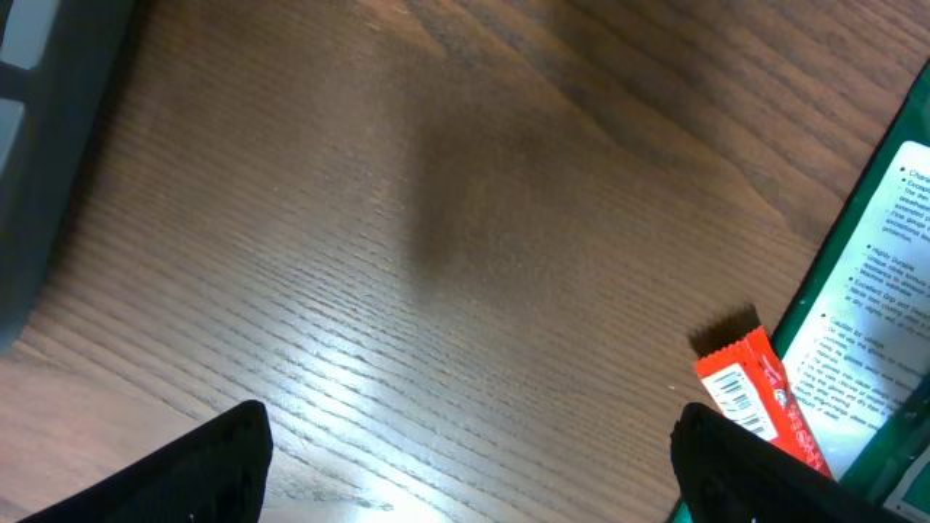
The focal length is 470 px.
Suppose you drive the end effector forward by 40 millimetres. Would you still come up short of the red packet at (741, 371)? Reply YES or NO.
YES.

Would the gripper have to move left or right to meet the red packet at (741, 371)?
right

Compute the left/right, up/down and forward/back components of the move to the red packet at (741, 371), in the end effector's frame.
110 millimetres right; 50 millimetres down; 79 millimetres forward.

